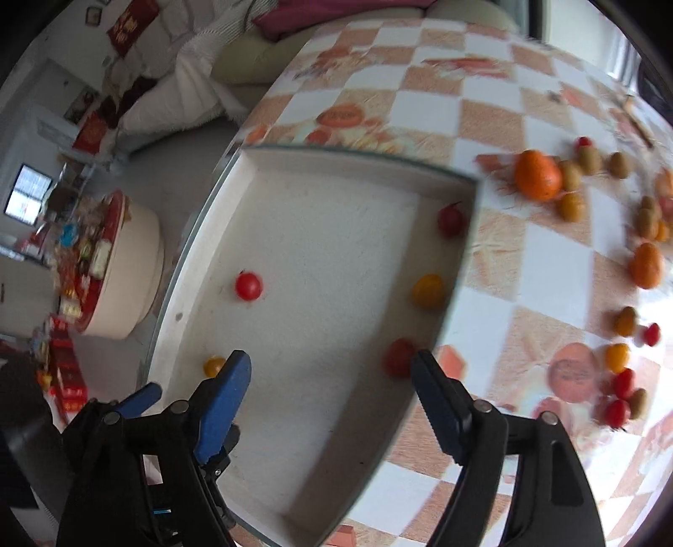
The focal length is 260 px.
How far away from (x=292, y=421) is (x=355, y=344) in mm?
72

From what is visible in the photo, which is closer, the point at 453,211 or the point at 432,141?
the point at 453,211

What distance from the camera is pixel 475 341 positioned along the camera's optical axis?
14.1cm

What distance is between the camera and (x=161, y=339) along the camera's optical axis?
0.652 ft

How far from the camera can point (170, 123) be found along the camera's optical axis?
3.508 feet

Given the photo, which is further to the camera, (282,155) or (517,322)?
(282,155)

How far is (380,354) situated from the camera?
15.7 centimetres

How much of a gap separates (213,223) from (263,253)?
62 mm

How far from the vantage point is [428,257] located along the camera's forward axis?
160mm

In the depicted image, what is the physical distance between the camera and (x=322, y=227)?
0.192 meters

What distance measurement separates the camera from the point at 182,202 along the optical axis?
1199 millimetres

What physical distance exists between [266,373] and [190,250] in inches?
4.89

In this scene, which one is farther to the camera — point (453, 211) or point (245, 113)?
point (245, 113)

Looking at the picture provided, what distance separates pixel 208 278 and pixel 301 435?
159 mm

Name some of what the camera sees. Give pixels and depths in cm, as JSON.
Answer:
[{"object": "checked table", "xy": [496, 261], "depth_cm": 14.6}]

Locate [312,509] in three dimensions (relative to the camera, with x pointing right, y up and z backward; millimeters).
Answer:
(-14, -170, -143)

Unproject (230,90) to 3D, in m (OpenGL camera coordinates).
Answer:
(-0.392, 0.773, -0.742)

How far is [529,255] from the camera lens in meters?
0.138
